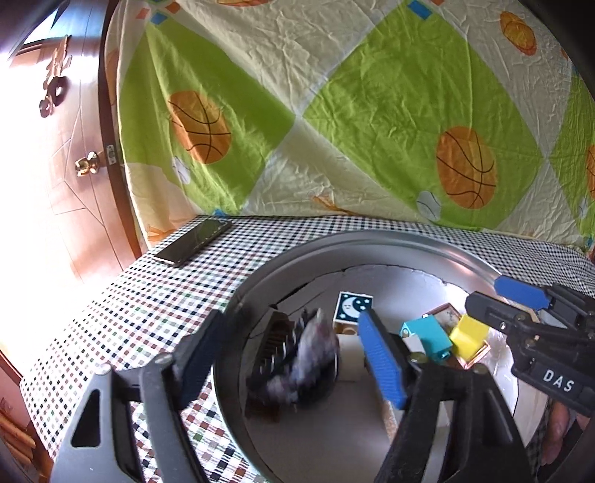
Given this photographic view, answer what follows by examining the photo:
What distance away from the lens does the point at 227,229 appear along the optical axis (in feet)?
1.418

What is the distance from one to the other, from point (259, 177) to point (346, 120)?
19.3 centimetres

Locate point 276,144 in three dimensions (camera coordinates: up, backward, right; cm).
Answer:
(20.0, -38.1, -2.7)

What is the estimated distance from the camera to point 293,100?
12.86 inches

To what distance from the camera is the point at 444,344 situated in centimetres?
13.9

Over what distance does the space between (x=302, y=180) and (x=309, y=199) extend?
0.135 ft

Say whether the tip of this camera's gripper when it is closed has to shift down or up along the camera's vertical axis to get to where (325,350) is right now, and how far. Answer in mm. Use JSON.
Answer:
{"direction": "down", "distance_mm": 27}

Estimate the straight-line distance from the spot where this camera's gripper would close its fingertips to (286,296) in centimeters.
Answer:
11.4

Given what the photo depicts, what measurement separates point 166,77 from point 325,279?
490mm

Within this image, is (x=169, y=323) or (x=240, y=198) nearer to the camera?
(x=169, y=323)

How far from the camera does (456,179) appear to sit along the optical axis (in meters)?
0.321

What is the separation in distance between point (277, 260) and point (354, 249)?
0.317ft

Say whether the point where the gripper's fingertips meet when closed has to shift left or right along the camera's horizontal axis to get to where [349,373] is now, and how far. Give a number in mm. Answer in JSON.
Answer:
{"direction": "right", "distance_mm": 47}

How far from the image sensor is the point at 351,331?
17.5cm

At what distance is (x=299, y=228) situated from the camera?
1.359 ft

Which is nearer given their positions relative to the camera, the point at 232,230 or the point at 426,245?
the point at 426,245

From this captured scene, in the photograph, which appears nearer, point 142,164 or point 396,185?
point 396,185

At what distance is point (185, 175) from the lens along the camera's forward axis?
43.4cm

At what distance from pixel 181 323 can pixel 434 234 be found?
16.99 inches

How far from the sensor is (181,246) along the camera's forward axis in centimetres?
36.9

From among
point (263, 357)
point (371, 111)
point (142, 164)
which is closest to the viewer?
point (263, 357)

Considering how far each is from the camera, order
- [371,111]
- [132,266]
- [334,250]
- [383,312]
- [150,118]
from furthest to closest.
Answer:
1. [150,118]
2. [132,266]
3. [371,111]
4. [334,250]
5. [383,312]

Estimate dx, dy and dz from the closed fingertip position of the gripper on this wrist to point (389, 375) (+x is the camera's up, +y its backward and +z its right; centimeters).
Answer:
(-1.0, 6.2, 3.6)

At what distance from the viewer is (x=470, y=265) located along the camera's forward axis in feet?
0.633

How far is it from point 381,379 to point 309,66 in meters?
0.410

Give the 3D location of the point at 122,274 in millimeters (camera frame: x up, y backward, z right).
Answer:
(-36, -316, -294)

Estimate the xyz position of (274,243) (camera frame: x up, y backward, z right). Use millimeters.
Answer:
(18, -373, -27)
